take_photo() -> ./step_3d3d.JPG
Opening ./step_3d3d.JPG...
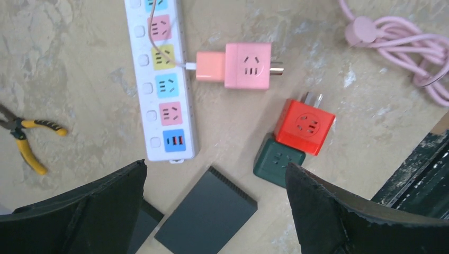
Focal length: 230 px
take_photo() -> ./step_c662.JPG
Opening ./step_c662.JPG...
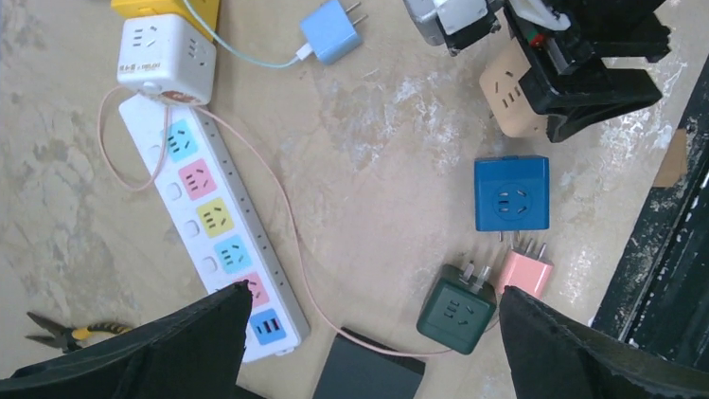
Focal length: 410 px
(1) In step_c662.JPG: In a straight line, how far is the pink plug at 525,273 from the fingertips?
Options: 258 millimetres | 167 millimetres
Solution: 258 millimetres
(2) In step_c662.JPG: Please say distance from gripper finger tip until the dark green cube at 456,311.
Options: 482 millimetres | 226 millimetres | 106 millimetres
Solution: 226 millimetres
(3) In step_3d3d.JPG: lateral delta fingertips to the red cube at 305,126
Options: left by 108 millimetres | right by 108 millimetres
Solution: right by 108 millimetres
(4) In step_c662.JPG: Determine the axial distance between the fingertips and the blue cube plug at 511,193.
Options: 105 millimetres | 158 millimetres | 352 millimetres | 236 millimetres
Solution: 158 millimetres
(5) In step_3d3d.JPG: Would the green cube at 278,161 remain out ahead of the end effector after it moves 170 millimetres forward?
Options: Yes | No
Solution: No
